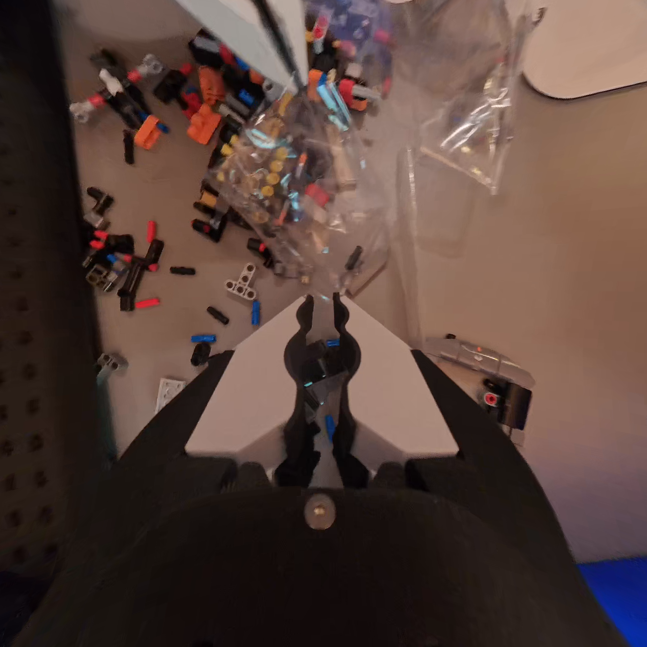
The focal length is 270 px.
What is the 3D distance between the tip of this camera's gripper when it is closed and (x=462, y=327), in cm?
9.7

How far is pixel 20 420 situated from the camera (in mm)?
169

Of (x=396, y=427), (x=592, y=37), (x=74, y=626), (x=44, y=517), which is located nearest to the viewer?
(x=74, y=626)

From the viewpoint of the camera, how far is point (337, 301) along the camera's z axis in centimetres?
12.7

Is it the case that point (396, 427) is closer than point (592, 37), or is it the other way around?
point (396, 427)

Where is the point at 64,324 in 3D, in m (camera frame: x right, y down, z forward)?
(-0.168, 0.000, 0.176)

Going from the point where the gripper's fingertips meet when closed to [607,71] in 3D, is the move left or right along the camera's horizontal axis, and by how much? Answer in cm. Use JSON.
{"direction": "right", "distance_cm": 18.9}

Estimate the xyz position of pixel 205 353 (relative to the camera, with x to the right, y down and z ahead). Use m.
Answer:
(-0.079, 0.020, 0.183)

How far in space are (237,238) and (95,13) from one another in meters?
0.216

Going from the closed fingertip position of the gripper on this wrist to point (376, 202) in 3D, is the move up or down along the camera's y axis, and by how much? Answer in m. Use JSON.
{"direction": "up", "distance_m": 0.067}

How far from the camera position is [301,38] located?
109mm

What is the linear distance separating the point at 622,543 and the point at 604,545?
0.011 m

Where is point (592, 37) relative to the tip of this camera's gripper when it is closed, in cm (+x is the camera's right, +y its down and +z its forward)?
(18.1, -17.8, 3.1)

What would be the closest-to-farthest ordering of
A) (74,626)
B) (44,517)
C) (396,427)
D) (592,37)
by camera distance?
(74,626)
(396,427)
(44,517)
(592,37)

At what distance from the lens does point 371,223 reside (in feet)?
0.588

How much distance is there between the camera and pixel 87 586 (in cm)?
4.4

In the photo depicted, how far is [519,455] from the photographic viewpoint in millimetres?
63

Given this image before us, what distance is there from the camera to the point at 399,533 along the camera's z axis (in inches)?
1.84

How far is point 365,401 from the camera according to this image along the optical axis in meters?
0.076

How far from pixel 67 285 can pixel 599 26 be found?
1.305ft

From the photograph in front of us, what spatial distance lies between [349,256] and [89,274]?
6.90 inches

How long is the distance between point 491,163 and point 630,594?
0.772 feet

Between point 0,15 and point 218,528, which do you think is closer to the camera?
point 218,528

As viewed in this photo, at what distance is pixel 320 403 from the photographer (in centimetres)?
17.9

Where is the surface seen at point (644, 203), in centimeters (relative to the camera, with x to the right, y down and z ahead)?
(20.9, -7.8, 17.7)

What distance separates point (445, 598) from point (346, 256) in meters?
0.161

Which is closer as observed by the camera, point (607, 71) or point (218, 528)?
point (218, 528)
